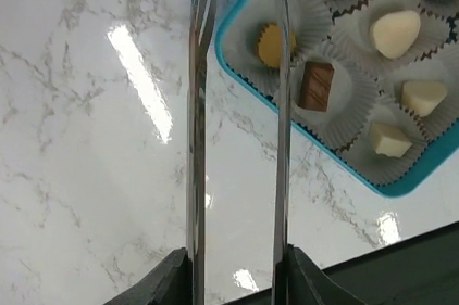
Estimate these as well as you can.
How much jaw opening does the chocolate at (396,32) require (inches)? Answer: 1.4 in
